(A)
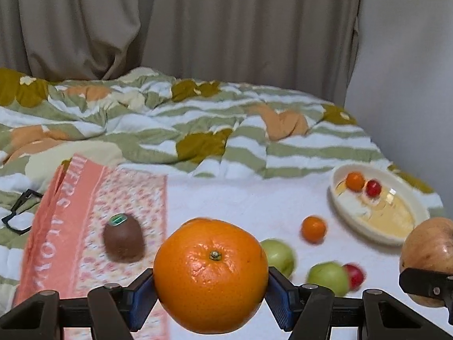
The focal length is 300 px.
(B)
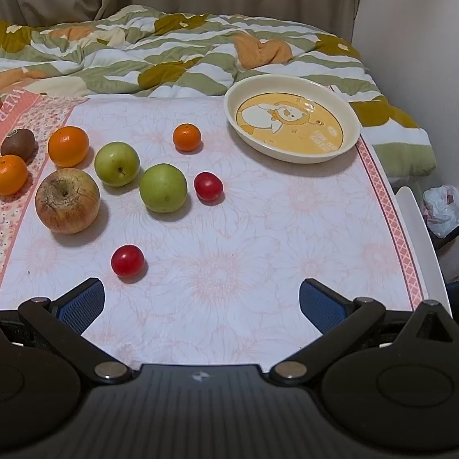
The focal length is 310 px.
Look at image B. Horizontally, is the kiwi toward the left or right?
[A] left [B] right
A
